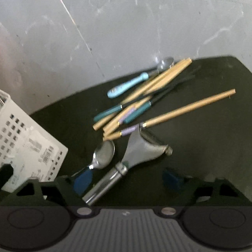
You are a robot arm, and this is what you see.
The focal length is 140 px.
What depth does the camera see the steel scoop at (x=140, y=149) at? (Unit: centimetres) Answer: 17.3 centimeters
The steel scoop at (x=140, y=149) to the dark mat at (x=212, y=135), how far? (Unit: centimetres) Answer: 10.4 centimeters
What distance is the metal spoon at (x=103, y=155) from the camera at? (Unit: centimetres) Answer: 19.5 centimeters
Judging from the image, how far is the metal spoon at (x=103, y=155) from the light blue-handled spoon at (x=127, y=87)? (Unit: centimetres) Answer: 14.0 centimeters
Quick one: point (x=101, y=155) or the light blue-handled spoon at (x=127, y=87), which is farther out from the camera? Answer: The light blue-handled spoon at (x=127, y=87)
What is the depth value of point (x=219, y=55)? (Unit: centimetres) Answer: 25.7 centimeters
